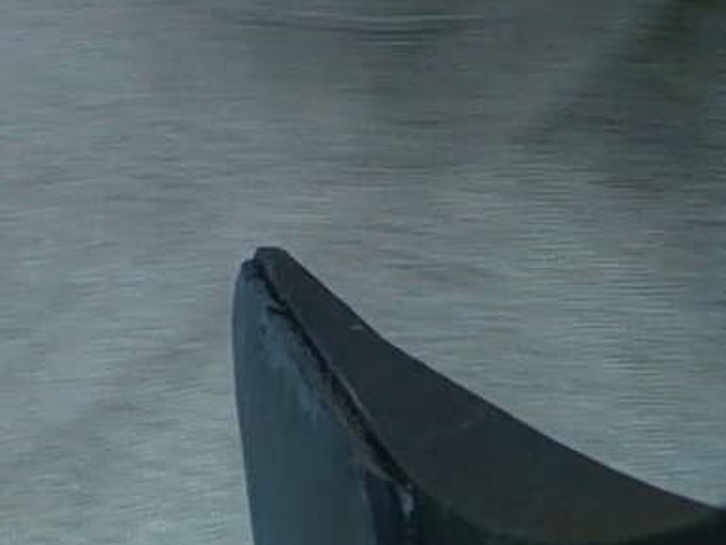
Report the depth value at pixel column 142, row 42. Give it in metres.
The depth is 0.191 m.
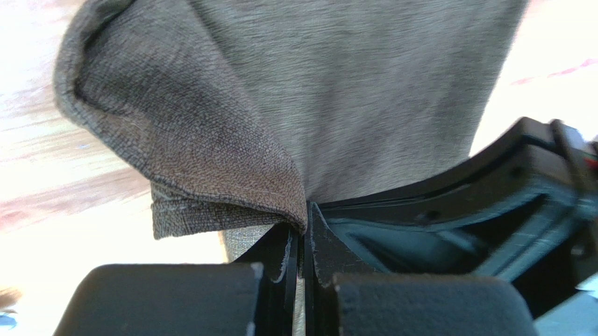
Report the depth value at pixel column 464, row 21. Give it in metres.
The depth is 0.164 m.
